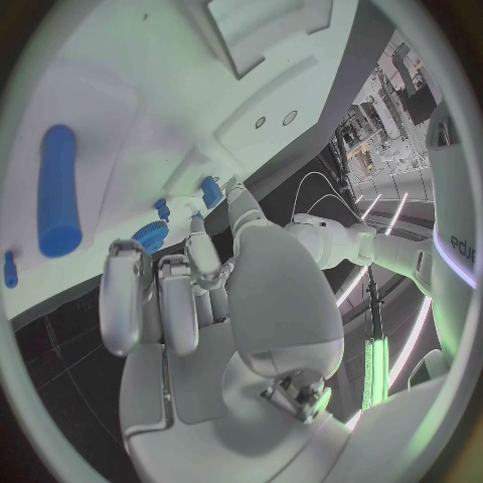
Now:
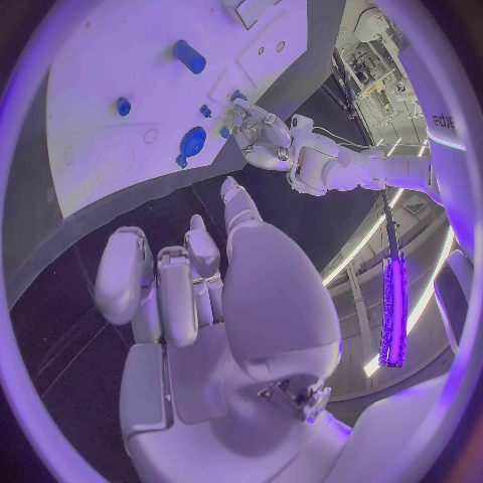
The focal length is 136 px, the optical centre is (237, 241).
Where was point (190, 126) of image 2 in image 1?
[144, 223]
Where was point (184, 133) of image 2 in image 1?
[134, 232]
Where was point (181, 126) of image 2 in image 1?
[126, 228]
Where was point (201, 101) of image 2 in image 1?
[155, 196]
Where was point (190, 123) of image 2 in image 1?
[141, 222]
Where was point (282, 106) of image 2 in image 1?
[273, 178]
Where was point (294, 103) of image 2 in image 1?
[286, 174]
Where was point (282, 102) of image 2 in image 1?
[274, 175]
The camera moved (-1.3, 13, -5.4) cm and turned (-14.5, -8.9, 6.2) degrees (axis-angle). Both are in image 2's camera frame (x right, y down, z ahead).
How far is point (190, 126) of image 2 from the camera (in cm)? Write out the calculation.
In image 1: (144, 223)
Lens distortion: too large to triangulate
Estimated depth ~ 21.3 cm
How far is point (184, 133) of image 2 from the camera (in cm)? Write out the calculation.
In image 1: (134, 232)
Lens distortion: too large to triangulate
Estimated depth ~ 21.7 cm
